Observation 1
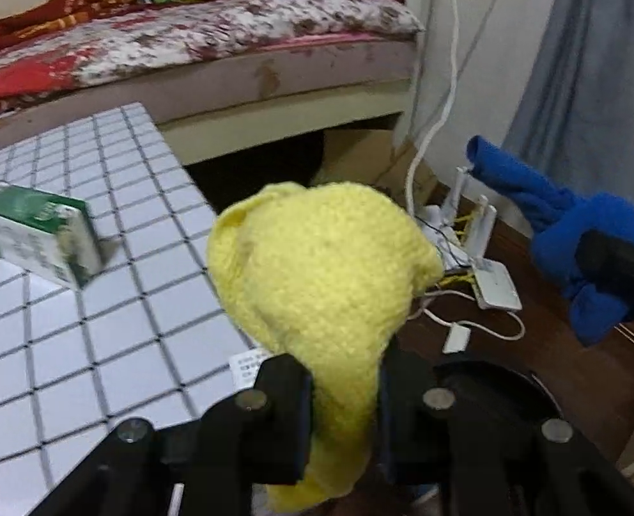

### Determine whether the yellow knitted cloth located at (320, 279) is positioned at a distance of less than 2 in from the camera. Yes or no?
no

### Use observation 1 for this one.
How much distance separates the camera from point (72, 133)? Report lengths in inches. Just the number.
17.2

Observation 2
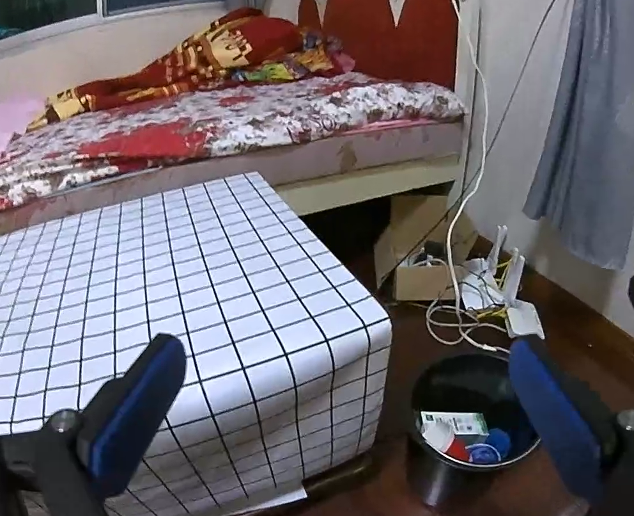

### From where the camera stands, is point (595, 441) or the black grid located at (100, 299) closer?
point (595, 441)

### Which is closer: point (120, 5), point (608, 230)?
point (608, 230)

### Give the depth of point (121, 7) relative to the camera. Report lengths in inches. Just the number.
65.1

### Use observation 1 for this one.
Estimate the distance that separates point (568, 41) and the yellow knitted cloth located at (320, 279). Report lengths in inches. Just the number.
26.4

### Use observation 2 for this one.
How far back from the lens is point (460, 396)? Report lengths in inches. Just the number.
26.3

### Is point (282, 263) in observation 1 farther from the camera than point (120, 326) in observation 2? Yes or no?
no

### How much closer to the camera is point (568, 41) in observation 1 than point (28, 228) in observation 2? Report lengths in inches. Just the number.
7.0

